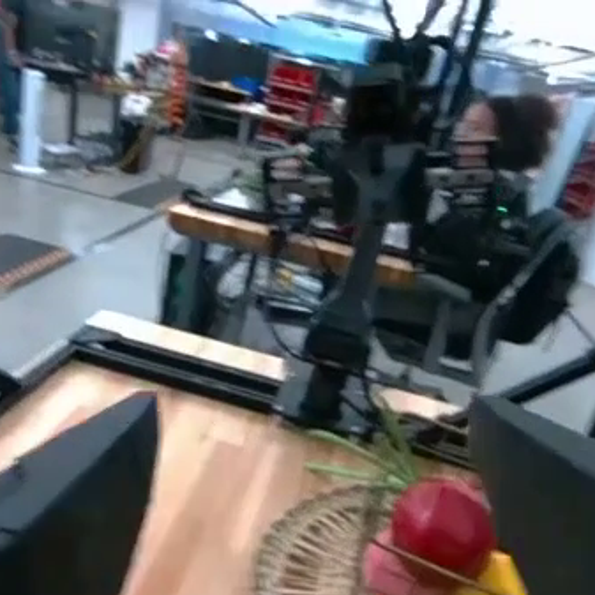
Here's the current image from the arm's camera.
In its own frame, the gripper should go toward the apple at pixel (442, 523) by 11.5 centimetres to the right and 23.2 centimetres down.
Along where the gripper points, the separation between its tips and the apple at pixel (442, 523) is 25.5 centimetres.
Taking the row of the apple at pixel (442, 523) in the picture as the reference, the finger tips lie above it.
